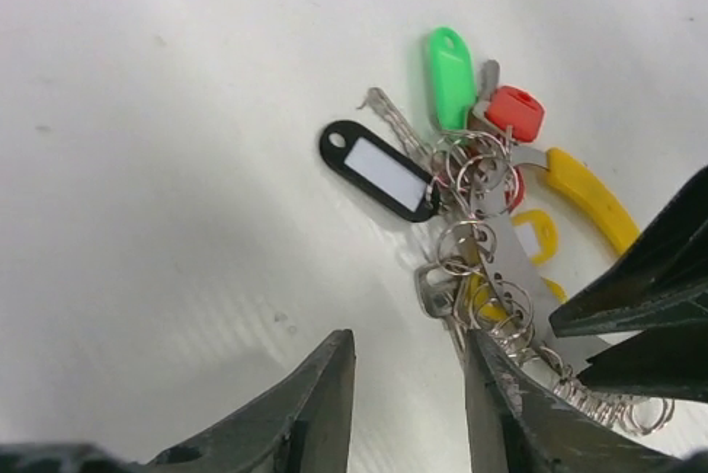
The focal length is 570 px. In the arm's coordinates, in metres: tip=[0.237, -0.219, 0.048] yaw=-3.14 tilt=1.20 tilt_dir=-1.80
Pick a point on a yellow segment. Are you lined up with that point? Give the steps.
Yellow segment: pixel (570, 178)
Where the gripper would land if it went straight down: (343, 355)
Offset right in the picture ~ 0.098 m
Offset up in the picture ~ 0.080 m
Picture right, in the arm's axes = (cos(yaw), sin(yaw)) = (cos(-3.14), sin(-3.14)) = (-1.000, -0.002)
Picture up, in the arm's axes = (-sin(yaw), cos(yaw)) = (0.002, -1.000)
Move = offset right * picture right + offset up * picture up = 0.098 * (-1.000, -0.002) + 0.080 * (0.002, -1.000) = (-0.098, -0.080) m
Goal = tip + move = (0.237, -0.219) + (-0.098, -0.080) = (0.139, -0.299) m
Distance to move = sqrt((-0.098)**2 + (-0.080)**2) = 0.127 m
Lined up (within 0.02 m)? 0.127 >= 0.02, so no
